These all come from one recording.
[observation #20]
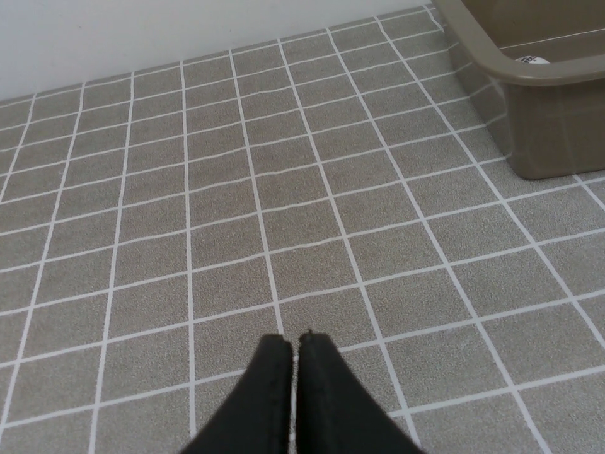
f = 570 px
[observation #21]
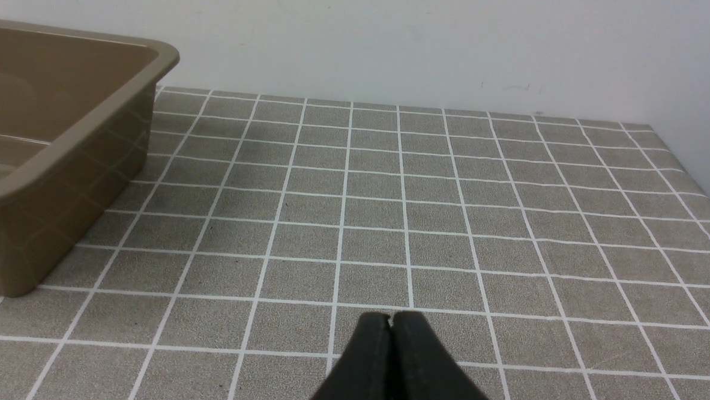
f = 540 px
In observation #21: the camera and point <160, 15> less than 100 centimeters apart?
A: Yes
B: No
A: Yes
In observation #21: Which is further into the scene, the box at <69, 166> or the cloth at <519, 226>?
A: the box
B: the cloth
B: the cloth
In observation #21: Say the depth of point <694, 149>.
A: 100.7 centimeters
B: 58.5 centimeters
B: 58.5 centimeters
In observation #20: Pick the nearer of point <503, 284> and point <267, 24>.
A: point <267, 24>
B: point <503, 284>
B: point <503, 284>
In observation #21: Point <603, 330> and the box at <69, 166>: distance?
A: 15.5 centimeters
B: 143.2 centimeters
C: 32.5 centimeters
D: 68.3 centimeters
C: 32.5 centimeters
